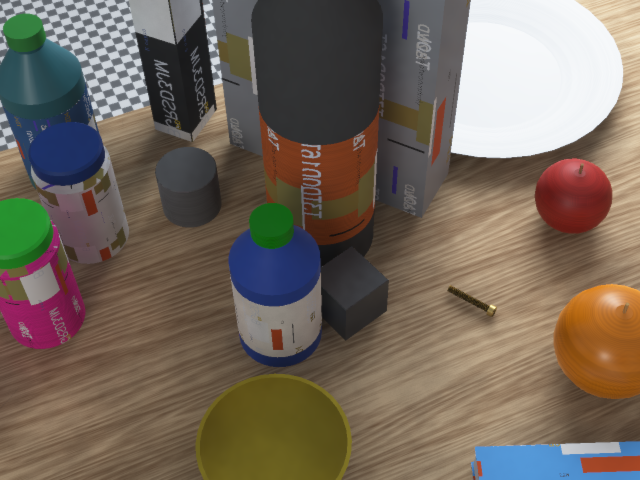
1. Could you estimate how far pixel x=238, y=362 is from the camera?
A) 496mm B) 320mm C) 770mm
C
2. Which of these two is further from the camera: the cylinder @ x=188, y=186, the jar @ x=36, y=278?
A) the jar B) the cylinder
B
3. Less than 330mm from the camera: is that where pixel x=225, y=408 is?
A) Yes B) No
B
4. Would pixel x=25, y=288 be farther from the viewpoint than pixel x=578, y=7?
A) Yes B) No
B
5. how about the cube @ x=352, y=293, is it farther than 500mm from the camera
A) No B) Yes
B
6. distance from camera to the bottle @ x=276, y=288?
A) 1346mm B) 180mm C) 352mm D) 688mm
D
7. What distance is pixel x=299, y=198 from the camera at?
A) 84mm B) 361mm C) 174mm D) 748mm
D
